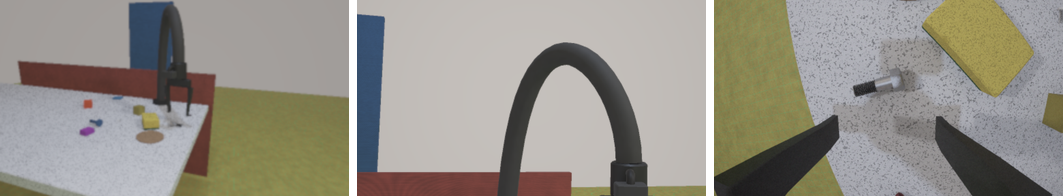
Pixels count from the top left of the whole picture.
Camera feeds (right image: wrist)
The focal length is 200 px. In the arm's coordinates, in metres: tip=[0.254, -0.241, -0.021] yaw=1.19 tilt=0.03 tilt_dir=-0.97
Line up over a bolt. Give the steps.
Bolt: at (880, 84)
Spot straight below the gripper: (890, 113)
Gap right in the image ~ -0.006 m
Gap up in the image ~ 0.032 m
Image right, in the arm's axes = (cos(yaw), sin(yaw)) = (cos(1.19), sin(1.19)) = (0.372, 0.928)
Image up, in the arm's axes = (-sin(yaw), cos(yaw)) = (-0.928, 0.372)
Move = gap right * image right + gap up * image up = -0.006 * (0.372, 0.928) + 0.032 * (-0.928, 0.372) = (-0.032, 0.006) m
New position = tip + move = (0.254, -0.241) + (-0.032, 0.006) = (0.222, -0.235) m
Distance to move = sqrt((-0.032)**2 + 0.006**2) = 0.033 m
Lined up before moving (within 0.02 m)? 0.033 >= 0.02, so no
